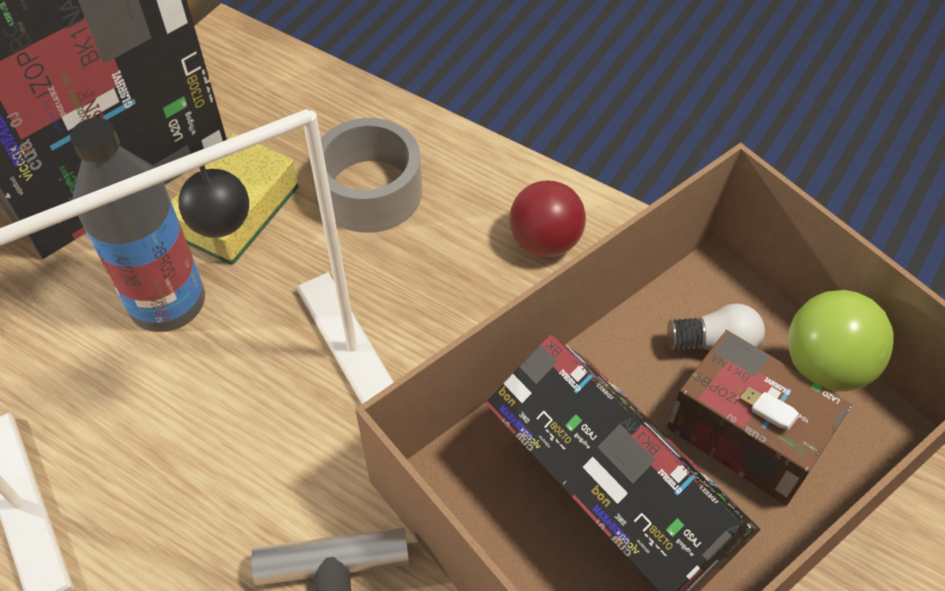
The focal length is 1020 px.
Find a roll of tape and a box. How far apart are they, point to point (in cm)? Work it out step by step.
Roll of tape: at (379, 148), depth ≈ 94.8 cm
Box: at (746, 431), depth ≈ 73.3 cm
Gap in the image plane ≈ 37.0 cm
Depth gap = 94.8 − 73.3 = 21.5 cm
Distance = √(gap in the image plane² + depth gap²) = √(37.0² + 21.5²) = 42.8 cm
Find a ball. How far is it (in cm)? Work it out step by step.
Location: (214, 203)
Opposite edges: (179, 203), (249, 203)
Apparent span = 249 − 179 = 70 px
Physical span ≈ 4.1 cm
Distance from the camera = focal length × physical span / apparent span = 1020 × 4.1 / 70 = 59.7 cm
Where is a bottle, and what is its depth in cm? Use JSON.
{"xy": [136, 234], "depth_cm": 75.1}
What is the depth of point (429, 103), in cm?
100.6
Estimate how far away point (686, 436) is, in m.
0.792
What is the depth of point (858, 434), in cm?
80.1
